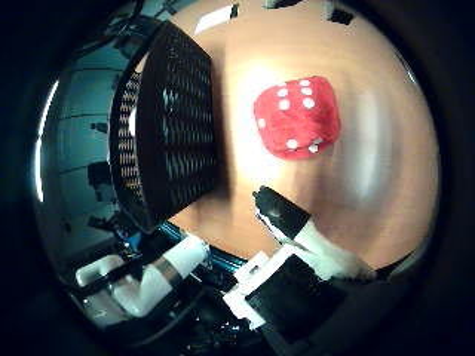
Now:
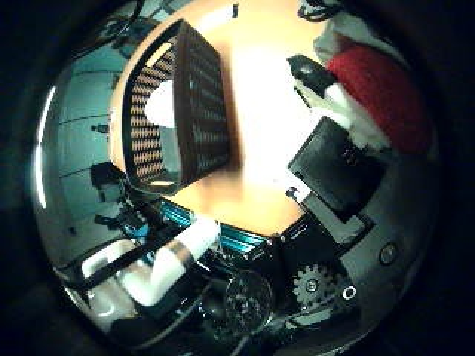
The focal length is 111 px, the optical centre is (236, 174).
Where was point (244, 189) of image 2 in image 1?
[233, 213]
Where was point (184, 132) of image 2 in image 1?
[151, 165]
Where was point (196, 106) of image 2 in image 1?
[171, 128]
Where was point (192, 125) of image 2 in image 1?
[163, 153]
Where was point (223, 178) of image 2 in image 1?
[211, 202]
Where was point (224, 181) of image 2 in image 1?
[213, 205]
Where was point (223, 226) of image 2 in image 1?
[211, 247]
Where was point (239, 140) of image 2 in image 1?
[228, 162]
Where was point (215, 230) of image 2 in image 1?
[205, 250]
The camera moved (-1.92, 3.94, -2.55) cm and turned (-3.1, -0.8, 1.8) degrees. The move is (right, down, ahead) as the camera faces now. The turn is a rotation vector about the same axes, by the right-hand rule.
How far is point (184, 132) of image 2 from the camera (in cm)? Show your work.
Match in image 1: (151, 165)
Lens distortion: too large to triangulate
Depth by eye ≈ 11.8 cm
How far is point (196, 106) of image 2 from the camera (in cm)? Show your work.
Match in image 1: (171, 128)
Lens distortion: too large to triangulate
Depth by eye ≈ 13.5 cm
